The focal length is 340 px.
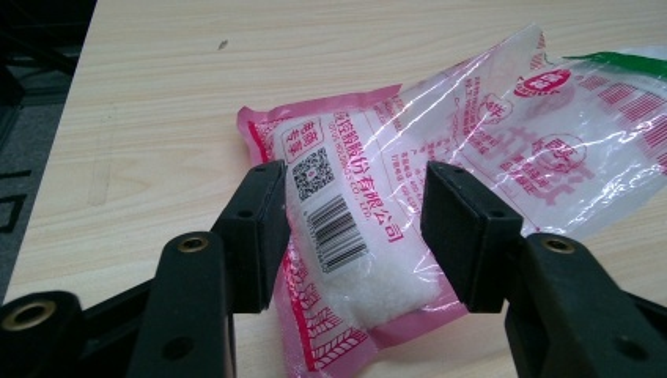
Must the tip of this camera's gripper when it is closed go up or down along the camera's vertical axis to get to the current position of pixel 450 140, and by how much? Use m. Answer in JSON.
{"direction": "up", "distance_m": 0.032}

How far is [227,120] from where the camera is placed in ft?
0.768

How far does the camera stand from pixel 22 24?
43.98 inches

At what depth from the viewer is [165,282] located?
2.46 inches

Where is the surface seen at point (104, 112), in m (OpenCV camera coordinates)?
(-0.156, -0.052, 0.232)

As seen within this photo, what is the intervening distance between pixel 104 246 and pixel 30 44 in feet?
4.061

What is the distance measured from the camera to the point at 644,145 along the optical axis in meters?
0.140

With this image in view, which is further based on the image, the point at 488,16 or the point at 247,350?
the point at 488,16

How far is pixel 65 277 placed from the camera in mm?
162

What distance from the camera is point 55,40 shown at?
119.6 cm

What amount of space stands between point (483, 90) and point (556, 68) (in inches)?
1.91

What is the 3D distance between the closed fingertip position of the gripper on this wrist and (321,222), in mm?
43

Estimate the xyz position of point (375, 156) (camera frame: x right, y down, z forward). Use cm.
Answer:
(1.9, -1.5, 15.7)

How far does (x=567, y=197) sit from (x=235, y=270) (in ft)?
0.451

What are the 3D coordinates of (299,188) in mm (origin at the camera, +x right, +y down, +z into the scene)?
(-16, -1, 167)

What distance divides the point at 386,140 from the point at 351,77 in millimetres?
131

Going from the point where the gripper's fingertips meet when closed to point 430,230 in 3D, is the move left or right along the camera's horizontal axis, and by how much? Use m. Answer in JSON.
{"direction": "right", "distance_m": 0.020}

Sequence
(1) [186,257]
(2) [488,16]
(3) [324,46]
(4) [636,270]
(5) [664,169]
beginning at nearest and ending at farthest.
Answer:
(1) [186,257], (5) [664,169], (4) [636,270], (3) [324,46], (2) [488,16]

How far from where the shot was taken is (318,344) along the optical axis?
0.141 m

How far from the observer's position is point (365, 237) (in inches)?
5.71

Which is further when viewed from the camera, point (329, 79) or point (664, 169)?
point (329, 79)

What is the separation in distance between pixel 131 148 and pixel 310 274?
146mm

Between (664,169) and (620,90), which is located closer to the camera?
(664,169)

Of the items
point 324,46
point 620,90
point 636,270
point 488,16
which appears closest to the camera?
point 620,90

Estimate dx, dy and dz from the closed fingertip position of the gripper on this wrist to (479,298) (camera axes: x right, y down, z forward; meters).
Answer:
(0.025, 0.019, -0.032)

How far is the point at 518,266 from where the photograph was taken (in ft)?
0.242

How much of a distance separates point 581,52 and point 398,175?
0.944 feet
